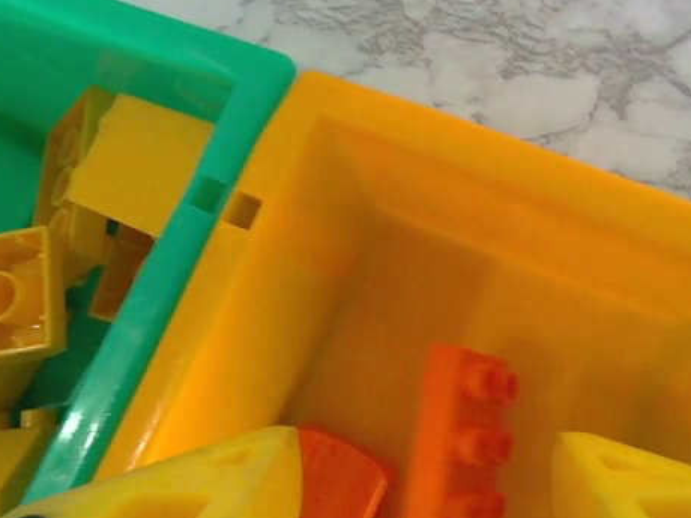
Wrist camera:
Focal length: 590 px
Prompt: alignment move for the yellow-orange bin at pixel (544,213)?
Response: 2.5 cm to the right, then 2.1 cm up

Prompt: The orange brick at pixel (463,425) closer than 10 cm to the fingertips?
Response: yes

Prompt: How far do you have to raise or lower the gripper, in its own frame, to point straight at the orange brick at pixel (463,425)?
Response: 3.2 cm down

